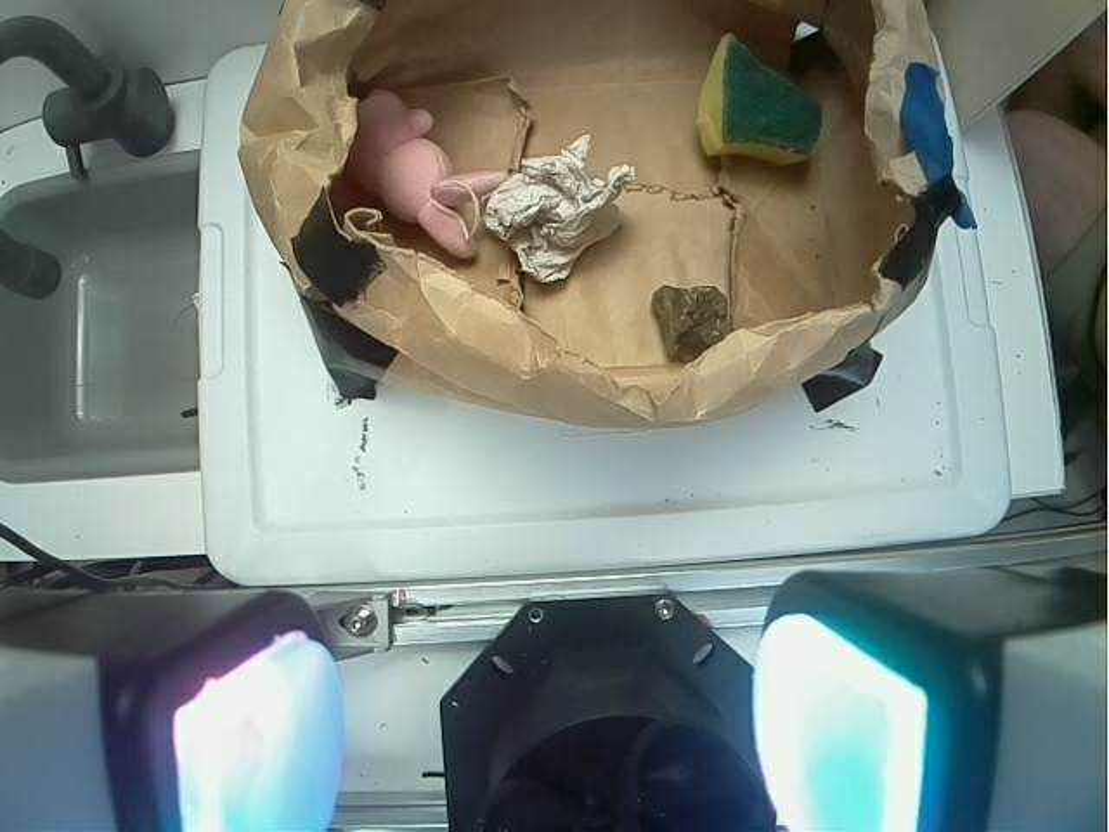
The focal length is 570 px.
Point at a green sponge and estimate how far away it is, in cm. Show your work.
Pixel: (758, 101)
Edge pixels: (701, 93), (820, 108)
Size in pixels = sqrt((820 - 701)^2 + (108 - 93)^2) = 120 px
Actual size: about 5.6 cm
Distance = focal length * actual size / size in pixels = 570 * 5.6 / 120 = 26.6 cm
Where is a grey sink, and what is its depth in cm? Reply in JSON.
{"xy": [97, 338], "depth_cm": 39.0}
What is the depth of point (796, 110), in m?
0.257
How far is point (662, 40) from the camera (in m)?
0.298
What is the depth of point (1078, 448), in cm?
29.4
